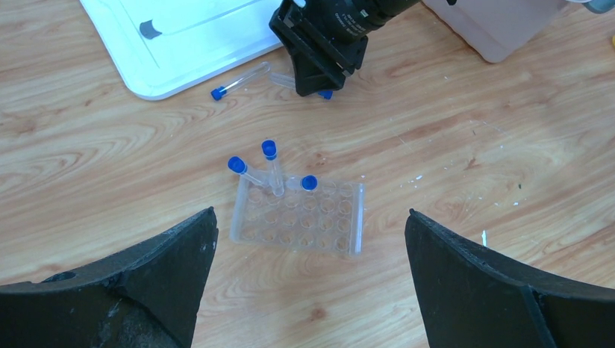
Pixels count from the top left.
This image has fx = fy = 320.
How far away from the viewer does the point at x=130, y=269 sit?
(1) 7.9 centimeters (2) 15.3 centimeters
1
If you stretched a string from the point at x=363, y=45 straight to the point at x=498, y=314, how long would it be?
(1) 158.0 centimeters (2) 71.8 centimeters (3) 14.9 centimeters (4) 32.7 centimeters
4
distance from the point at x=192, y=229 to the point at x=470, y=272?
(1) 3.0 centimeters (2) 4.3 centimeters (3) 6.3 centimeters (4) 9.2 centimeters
4
